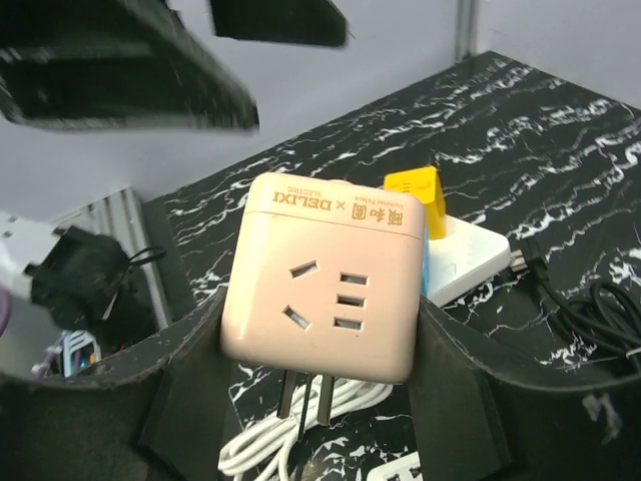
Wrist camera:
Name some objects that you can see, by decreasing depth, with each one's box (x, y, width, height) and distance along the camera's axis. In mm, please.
1. yellow cube: [384, 166, 63, 73]; 425 mm
2. white power strip: [367, 216, 144, 265]; 416 mm
3. black power cord: [511, 238, 130, 135]; 358 mm
4. white coiled cable: [218, 376, 175, 105]; 345 mm

